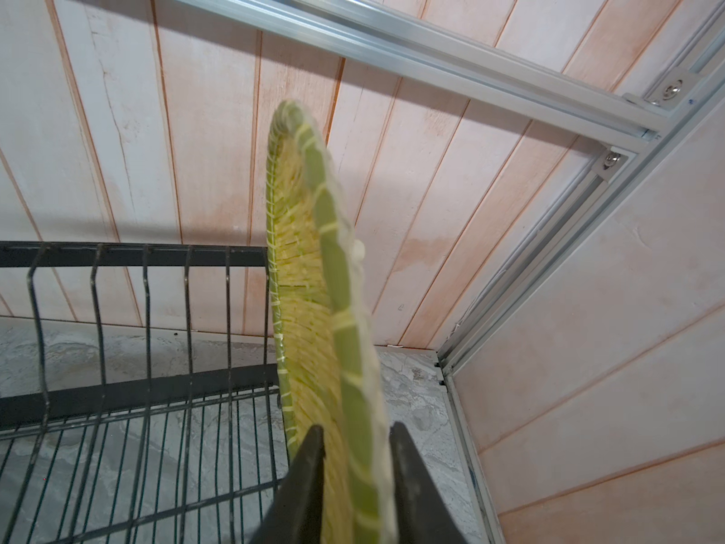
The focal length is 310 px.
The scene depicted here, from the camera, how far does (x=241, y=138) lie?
27.8cm

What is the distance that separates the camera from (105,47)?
22.3 cm

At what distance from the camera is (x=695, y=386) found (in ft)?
0.843

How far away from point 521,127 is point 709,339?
0.225m

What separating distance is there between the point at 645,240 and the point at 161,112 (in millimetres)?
457

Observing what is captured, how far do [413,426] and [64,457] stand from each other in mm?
384

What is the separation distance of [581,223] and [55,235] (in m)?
0.563

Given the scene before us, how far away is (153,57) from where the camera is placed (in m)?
0.231

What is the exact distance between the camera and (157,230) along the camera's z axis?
0.329 metres

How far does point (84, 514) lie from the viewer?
27.2 cm

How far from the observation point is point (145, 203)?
0.308 metres

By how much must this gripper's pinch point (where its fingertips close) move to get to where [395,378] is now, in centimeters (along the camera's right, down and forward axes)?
(5.2, 10.1, 36.7)

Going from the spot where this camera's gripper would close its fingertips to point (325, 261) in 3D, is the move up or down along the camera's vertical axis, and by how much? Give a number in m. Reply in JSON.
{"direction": "up", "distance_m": 0.051}

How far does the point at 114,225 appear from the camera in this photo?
31.9 cm

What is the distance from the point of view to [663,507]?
0.265m

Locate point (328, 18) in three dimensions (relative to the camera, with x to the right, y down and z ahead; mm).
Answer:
(-22, -151, 191)

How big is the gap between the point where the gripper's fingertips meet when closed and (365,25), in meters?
0.221

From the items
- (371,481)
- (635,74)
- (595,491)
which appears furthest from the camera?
(595,491)

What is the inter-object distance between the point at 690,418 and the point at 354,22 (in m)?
0.386

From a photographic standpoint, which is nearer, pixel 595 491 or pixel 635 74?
pixel 635 74

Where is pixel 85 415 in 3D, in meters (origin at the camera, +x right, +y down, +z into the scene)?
(-0.272, 0.132, 0.293)

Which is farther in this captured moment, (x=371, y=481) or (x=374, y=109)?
(x=374, y=109)

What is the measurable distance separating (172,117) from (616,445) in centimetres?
50.4

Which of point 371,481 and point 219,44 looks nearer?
point 371,481

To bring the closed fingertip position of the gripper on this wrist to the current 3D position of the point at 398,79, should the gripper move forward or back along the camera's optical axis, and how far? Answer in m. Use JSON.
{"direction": "forward", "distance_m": 0.162}

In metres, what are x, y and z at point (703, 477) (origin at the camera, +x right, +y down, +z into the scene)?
(0.267, 0.150, 0.246)

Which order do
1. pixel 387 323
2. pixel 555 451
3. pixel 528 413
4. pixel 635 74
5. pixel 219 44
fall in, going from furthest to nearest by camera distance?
pixel 387 323 > pixel 528 413 > pixel 555 451 > pixel 635 74 > pixel 219 44
